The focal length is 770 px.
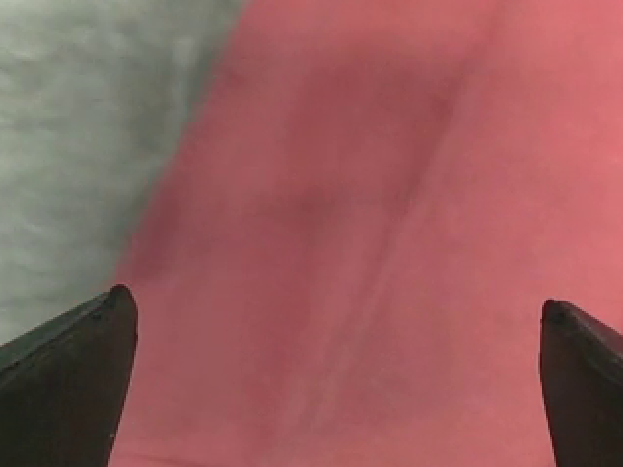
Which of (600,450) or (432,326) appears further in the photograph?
(432,326)

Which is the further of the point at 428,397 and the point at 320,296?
the point at 428,397

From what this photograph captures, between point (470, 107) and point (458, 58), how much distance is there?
1.7cm

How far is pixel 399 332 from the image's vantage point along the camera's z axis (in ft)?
0.89

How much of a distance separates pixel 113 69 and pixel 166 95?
16 millimetres

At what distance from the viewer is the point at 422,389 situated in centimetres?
27.9

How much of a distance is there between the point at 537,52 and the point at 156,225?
0.14m

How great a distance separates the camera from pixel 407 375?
0.28 m

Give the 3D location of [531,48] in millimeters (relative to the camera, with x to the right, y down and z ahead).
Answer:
(74, -63, 255)

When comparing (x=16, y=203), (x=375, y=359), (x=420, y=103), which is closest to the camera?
(x=16, y=203)

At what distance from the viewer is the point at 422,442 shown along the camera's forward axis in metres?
0.28

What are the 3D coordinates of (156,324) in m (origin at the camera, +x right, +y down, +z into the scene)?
(-0.048, 0.028, 0.243)

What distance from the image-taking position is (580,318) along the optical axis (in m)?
0.13

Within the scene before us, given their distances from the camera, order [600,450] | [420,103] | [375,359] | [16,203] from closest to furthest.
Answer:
[600,450] < [16,203] < [420,103] < [375,359]

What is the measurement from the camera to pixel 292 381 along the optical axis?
0.861 ft

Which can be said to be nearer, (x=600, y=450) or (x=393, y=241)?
(x=600, y=450)

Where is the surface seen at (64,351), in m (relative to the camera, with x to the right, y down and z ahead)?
(-0.037, 0.018, 0.118)

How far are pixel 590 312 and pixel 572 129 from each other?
7.4cm

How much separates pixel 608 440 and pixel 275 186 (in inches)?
6.10

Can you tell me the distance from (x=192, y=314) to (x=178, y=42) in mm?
83

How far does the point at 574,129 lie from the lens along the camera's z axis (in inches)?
10.55

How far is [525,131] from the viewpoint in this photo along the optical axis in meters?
0.26

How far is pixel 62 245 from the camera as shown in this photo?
230 mm
